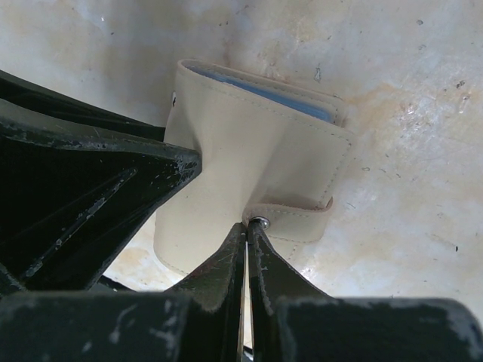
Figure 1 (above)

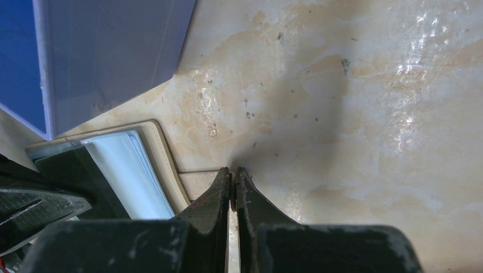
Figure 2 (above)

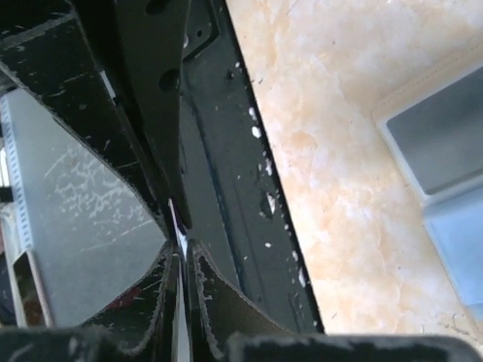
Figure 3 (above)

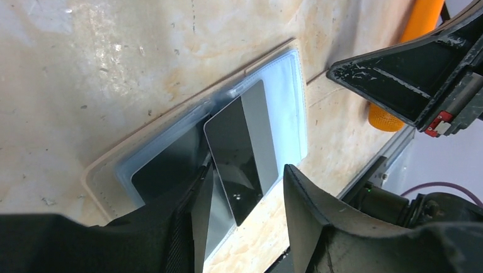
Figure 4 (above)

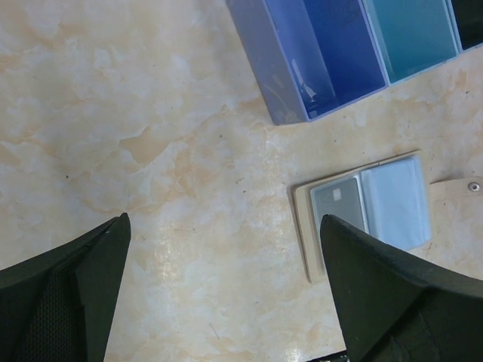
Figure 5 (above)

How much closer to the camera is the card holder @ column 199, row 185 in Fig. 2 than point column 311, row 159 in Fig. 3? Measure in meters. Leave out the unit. 0.163
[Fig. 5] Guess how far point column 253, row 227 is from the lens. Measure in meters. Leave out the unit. 0.316
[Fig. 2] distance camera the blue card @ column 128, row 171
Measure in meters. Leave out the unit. 0.180
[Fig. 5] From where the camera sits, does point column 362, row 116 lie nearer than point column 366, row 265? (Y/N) N.
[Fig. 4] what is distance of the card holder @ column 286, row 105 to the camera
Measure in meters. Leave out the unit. 0.202
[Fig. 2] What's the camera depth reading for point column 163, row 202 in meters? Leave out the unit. 0.183
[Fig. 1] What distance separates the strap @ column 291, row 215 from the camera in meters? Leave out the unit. 0.143
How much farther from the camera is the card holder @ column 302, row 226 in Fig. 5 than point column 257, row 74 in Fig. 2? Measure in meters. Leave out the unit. 0.208
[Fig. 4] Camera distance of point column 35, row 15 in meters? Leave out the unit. 0.089
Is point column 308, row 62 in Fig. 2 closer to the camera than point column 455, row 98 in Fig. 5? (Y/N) Y.
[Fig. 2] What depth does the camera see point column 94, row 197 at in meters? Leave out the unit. 0.209
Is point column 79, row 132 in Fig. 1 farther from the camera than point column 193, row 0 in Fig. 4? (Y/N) N.
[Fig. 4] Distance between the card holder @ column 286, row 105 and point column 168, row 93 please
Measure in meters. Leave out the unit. 0.097
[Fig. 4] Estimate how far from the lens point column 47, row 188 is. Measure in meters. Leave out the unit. 0.107
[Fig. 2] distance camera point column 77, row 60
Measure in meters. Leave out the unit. 0.071
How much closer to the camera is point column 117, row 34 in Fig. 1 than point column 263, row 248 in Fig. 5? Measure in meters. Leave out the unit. 0.174
